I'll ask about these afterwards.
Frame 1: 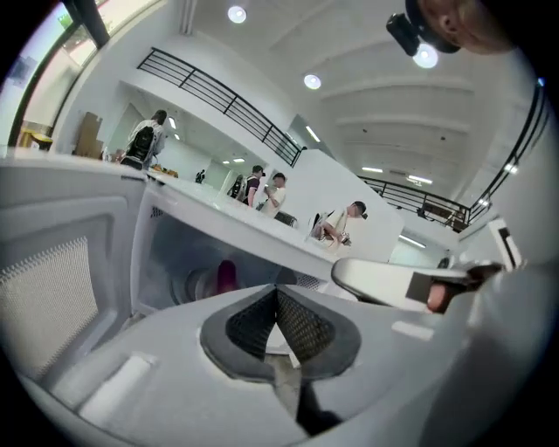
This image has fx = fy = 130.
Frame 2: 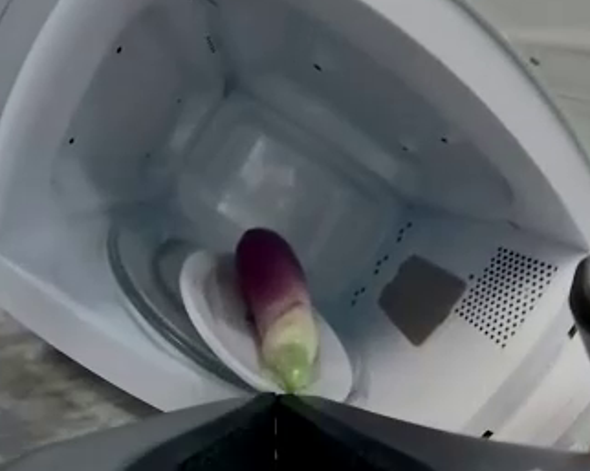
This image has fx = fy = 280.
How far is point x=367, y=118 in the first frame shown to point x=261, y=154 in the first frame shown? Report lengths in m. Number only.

4.26

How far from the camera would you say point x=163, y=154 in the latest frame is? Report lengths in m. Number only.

0.30

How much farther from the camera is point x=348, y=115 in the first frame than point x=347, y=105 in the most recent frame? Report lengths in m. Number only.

3.69

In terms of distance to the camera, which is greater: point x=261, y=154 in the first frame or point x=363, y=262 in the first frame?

point x=261, y=154 in the first frame

